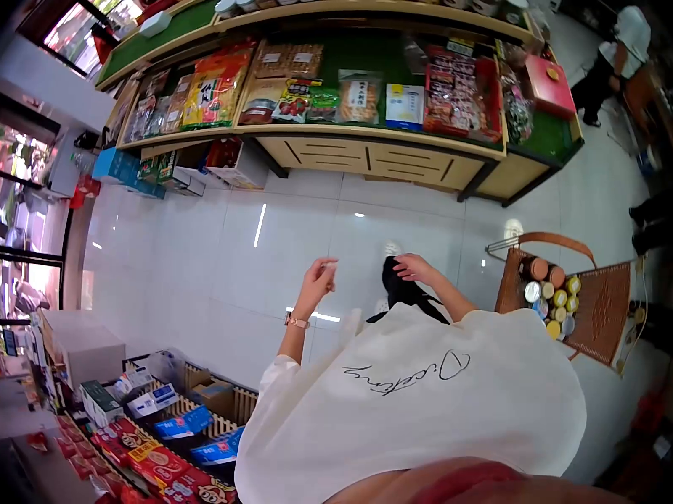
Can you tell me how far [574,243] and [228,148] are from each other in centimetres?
193.6

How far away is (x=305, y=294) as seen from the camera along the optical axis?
1.763 ft

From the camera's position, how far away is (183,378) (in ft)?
4.778

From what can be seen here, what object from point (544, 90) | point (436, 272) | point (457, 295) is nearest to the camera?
point (457, 295)

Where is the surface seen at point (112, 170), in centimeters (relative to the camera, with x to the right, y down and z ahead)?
(-159.4, -58.5, 124.3)

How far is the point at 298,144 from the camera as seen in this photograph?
4.014 ft

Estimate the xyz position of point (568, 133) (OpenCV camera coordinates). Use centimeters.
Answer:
(124.0, -63.9, 83.6)

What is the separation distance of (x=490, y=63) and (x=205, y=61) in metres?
1.433

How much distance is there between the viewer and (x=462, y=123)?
81.9cm

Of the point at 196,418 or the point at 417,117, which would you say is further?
the point at 196,418

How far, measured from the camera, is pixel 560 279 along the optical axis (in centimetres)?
79.6

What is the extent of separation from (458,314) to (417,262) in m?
0.194

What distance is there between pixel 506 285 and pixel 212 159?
1.726 meters

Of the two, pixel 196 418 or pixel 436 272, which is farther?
pixel 196 418

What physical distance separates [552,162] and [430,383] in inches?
49.12

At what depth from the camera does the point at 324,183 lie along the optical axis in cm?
161.8

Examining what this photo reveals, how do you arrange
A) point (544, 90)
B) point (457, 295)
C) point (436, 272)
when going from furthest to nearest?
point (544, 90)
point (436, 272)
point (457, 295)

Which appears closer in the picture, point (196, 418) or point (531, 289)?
point (531, 289)

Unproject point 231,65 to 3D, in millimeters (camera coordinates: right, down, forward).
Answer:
(-548, -978, 1006)

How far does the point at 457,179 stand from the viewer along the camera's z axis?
47.35 inches

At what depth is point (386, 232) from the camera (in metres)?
1.476

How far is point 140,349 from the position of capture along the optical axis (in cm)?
161.1

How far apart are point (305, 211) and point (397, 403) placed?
1.415m
